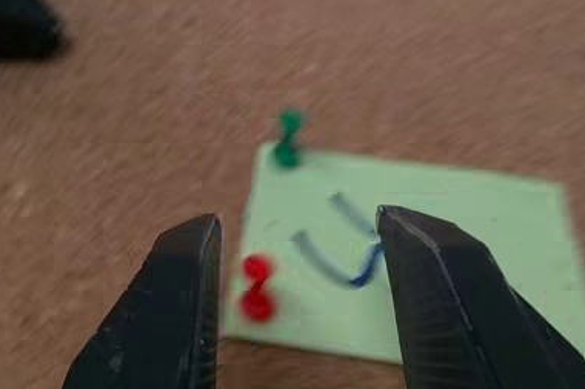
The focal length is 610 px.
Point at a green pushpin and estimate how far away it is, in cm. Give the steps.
Pixel: (287, 151)
Edge pixels: (286, 168), (290, 110)
Size in the image = √((290 − 286)² + (168 − 110)²) = 58 px
Real size ≈ 1.5 cm
Depth = focal length × real size ÷ size in the image = 610 × 1.5 ÷ 58 = 15.8 cm
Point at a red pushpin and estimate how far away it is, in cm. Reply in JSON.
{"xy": [256, 302], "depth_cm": 12.6}
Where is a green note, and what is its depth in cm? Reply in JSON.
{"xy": [516, 214], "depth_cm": 14.3}
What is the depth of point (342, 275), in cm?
13.2
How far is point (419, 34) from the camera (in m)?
0.19
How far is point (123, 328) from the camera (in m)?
0.07
